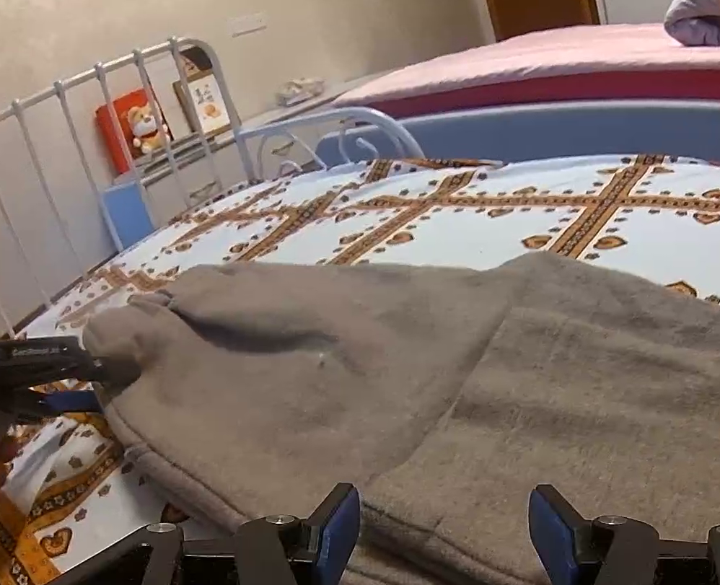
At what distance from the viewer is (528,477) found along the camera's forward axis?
20.2 cm

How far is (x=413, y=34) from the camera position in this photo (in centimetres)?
361.4

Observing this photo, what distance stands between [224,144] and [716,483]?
2302 mm

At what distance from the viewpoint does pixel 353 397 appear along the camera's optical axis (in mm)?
287

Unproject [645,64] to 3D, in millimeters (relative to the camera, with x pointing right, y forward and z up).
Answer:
(576, 956, 509)

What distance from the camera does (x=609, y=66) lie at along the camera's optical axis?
3.323 feet

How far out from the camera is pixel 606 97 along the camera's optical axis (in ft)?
3.43

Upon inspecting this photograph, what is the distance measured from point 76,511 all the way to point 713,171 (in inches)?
25.36

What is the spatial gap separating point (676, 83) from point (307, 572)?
3.857 feet

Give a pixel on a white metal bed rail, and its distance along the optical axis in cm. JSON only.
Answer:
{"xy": [13, 157], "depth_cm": 188.6}

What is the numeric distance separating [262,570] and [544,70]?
1260 mm

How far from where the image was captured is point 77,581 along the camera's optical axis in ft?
0.22

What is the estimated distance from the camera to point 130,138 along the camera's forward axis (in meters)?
2.17

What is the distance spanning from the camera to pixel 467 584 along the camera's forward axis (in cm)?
16.3

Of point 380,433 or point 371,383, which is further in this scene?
point 371,383

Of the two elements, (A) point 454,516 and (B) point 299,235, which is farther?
(B) point 299,235

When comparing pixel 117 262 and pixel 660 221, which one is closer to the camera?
pixel 660 221

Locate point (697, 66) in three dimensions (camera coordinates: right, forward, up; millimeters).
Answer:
(660, 879, 498)

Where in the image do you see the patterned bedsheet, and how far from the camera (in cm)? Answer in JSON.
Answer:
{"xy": [662, 215], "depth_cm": 40.9}
